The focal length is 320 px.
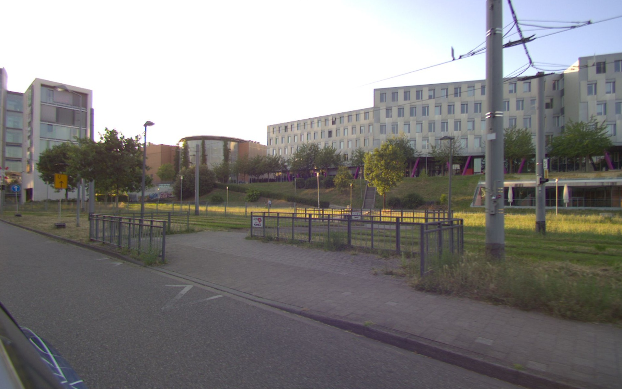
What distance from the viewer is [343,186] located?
64.3 m

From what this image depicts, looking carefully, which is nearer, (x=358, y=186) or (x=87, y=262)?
(x=87, y=262)

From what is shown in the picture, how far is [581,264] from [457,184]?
182 ft

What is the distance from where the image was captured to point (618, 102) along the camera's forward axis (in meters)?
57.8

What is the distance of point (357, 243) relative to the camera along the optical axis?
9.58 metres

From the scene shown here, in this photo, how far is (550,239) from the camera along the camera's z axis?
11.1 metres

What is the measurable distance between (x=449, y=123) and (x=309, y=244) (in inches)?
2845

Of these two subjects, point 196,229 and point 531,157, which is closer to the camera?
point 196,229

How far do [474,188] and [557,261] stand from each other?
5274 centimetres

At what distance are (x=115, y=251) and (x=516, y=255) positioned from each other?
10.1 metres

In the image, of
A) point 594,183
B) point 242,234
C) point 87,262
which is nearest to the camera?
point 87,262

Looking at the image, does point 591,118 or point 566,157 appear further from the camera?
point 566,157

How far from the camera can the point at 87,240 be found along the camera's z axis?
1220 cm

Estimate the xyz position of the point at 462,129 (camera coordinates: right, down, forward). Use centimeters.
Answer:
(3450, -1369, 7150)

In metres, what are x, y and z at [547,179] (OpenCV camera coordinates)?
(38.02, -2.20, 50.85)

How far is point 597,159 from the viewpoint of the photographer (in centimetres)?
6408

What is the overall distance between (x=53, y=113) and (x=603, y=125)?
3951 inches

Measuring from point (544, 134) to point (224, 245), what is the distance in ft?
257

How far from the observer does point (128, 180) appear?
17.4 metres

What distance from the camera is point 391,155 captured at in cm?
4189

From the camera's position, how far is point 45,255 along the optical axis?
30.9 ft

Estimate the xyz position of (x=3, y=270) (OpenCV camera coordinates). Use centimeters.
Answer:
(-676, 168, 722)

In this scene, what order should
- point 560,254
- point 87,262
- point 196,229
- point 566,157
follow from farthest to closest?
point 566,157 > point 196,229 > point 87,262 > point 560,254
